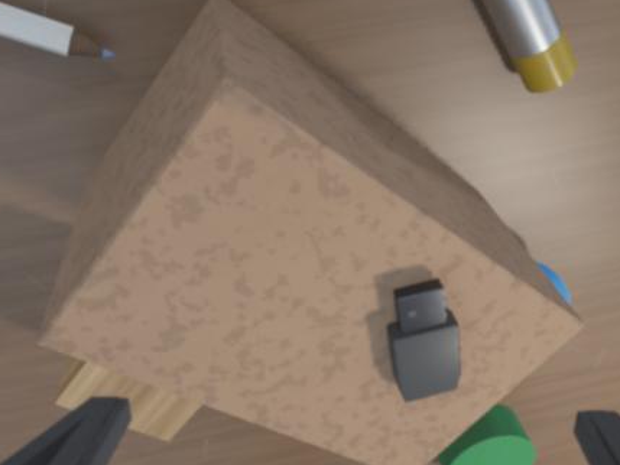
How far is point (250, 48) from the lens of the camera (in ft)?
0.499

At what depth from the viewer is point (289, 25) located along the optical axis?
7.58 inches

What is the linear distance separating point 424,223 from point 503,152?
0.106 m

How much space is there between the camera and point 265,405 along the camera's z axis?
0.539ft

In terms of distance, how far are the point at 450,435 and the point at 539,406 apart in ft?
0.525

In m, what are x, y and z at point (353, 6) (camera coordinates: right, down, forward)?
(0.014, -0.072, 0.192)

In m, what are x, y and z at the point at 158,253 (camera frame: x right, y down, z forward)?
(-0.033, 0.005, 0.133)

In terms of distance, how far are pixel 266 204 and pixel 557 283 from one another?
152mm

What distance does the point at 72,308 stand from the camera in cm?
13.8

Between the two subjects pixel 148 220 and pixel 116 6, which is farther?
pixel 116 6

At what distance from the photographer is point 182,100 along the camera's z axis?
0.140 m

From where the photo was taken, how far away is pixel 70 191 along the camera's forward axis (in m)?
0.212

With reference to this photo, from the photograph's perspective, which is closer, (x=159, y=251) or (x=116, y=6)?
(x=159, y=251)

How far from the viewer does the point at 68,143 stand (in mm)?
203

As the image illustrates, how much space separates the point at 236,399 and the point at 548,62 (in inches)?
5.64

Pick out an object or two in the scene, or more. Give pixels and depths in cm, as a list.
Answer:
- cylinder [487, 454]: 29.9 cm
- box [291, 256]: 13.9 cm
- USB stick [424, 341]: 15.1 cm
- battery [529, 33]: 18.7 cm

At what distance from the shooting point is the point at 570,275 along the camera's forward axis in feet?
0.887
